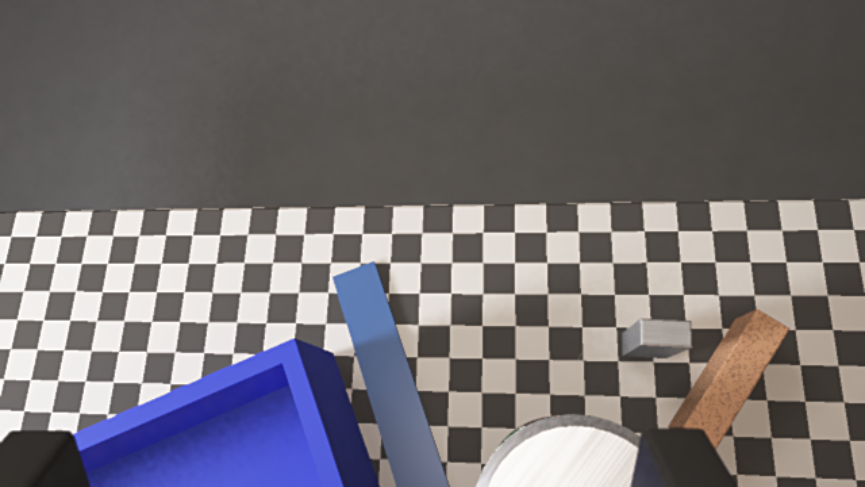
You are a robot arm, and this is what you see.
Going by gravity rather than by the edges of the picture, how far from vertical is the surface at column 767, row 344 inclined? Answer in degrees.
90 deg
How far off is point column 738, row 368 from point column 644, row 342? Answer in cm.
4.9cm
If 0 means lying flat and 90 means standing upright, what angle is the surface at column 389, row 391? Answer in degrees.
0 deg
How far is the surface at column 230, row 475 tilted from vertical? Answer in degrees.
90 deg
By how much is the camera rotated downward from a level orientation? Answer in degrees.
72 deg
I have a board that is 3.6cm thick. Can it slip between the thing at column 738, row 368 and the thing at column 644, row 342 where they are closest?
no
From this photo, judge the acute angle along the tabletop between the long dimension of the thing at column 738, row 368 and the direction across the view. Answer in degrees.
53 deg
